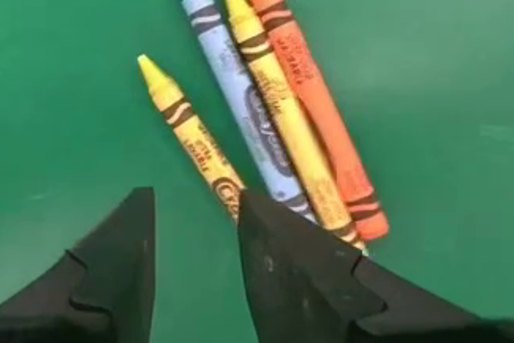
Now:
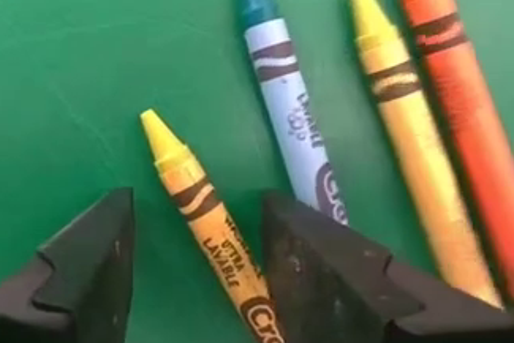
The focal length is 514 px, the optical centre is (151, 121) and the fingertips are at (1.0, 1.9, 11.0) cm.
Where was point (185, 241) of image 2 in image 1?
[172, 141]
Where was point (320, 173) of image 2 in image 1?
[247, 92]
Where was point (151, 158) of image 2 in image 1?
[146, 87]
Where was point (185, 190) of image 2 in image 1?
[169, 107]
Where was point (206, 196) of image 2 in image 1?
[183, 110]
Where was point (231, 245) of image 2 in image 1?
[202, 143]
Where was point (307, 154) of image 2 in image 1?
[235, 80]
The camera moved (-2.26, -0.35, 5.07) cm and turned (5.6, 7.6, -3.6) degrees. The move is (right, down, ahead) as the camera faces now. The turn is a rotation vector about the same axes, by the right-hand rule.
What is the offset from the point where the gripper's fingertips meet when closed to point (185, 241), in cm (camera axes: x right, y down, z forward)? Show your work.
In image 1: (172, 141)
Lens distortion: small
With the camera's turn undone = (172, 141) rotated by (-5.6, -7.6, 3.6) degrees = (101, 191)
Parallax in x = 101 - 185 = -84 px
Pixels from centre = 101 - 151 = -50 px
Depth = (focal length × move right - pixels from centre × move ahead) / parallax = (514 × (-2.26) - (-50) × 5.07) / (-84) = (-1161.64 - (-253.5)) / (-84) = -908.14 / (-84) = 10.8 cm
Right of the camera = (x - centre x) × depth / focal length = (185 - 151) × 10.8 / 514 = 0.7 cm
Down from the camera = (y - centre y) × depth / focal length = (241 - 121) × 10.8 / 514 = 2.5 cm
From the fingertips = (right, down, depth) - fingertips = (0.7, 2.5, 10.8) - (1.0, 1.9, 11.0) = (-0.3, 0.6, -0.2) cm
Between the fingers? yes
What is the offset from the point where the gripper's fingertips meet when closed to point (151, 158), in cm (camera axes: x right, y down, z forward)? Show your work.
In image 1: (146, 87)
Lens distortion: small
With the camera's turn undone = (146, 87) rotated by (-5.6, -7.6, 3.6) degrees = (78, 135)
Parallax in x = 78 - 151 = -73 px
Pixels from centre = 78 - 151 = -73 px
Depth = (focal length × move right - pixels from centre × move ahead) / parallax = (514 × (-2.26) - (-73) × 5.07) / (-73) = (-1161.64 - (-370.11)) / (-73) = -791.53 / (-73) = 10.8 cm
Right of the camera = (x - centre x) × depth / focal length = (151 - 151) × 10.8 / 514 = 0.0 cm
Down from the camera = (y - centre y) × depth / focal length = (158 - 121) × 10.8 / 514 = 0.8 cm
From the fingertips = (right, down, depth) - fingertips = (0.0, 0.8, 10.8) - (1.0, 1.9, 11.0) = (-1.0, -1.1, -0.2) cm
Between the fingers? maybe
